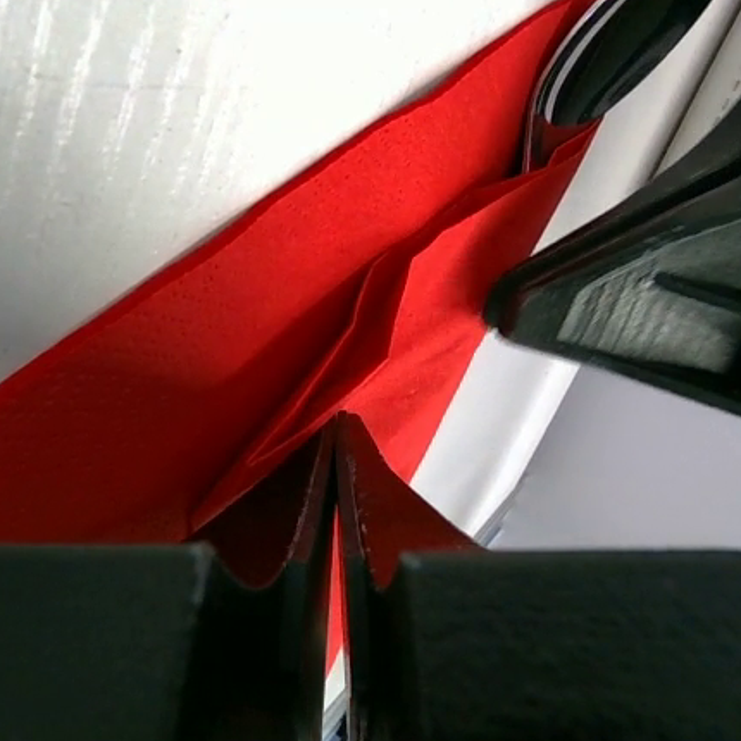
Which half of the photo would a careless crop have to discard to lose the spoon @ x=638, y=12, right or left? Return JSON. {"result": "right"}
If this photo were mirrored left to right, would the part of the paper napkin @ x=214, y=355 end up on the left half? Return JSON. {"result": "no"}
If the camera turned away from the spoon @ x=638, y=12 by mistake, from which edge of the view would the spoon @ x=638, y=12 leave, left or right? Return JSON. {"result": "right"}
